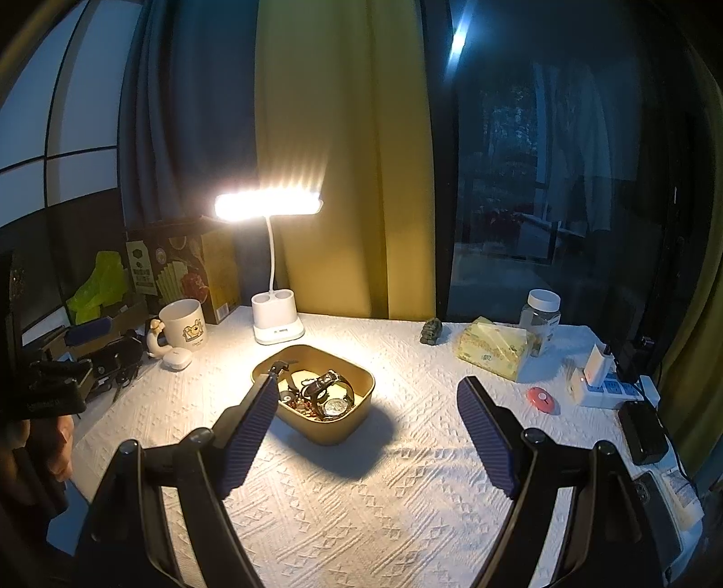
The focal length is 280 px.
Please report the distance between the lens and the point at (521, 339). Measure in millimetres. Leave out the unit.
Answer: 395
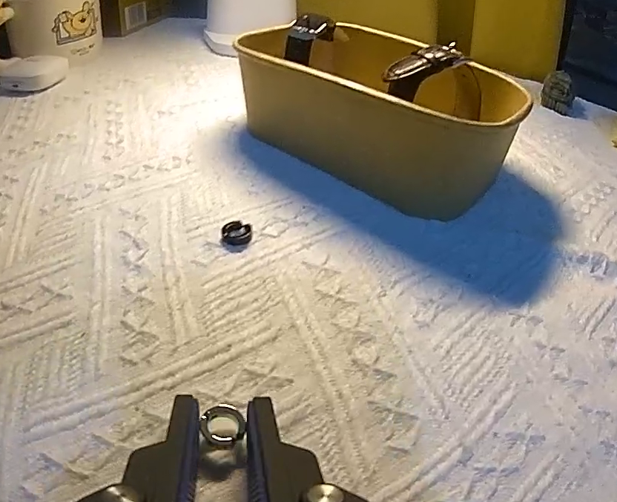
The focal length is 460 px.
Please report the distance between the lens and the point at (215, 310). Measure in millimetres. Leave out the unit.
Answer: 162
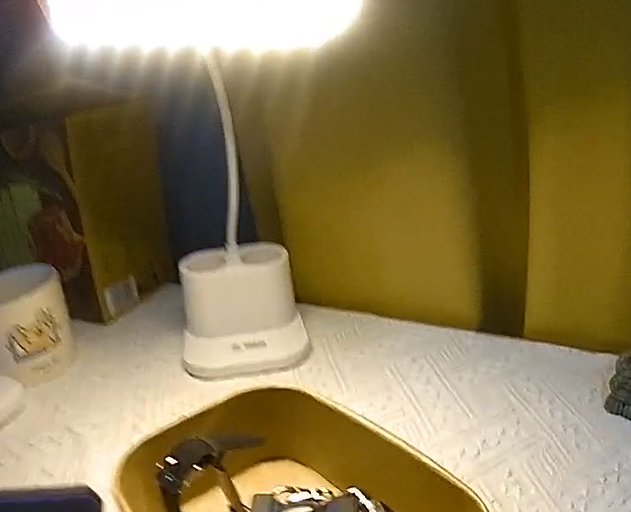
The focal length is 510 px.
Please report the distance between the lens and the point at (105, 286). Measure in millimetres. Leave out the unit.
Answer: 479
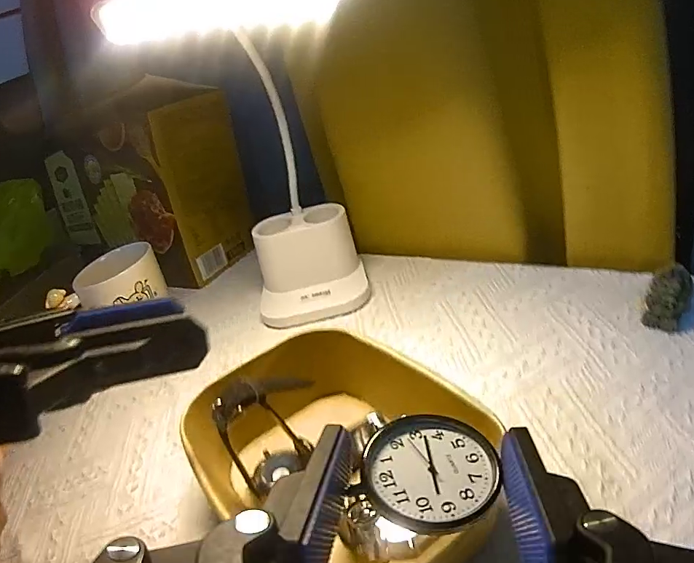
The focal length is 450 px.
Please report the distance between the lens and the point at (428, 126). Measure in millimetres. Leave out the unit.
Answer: 380
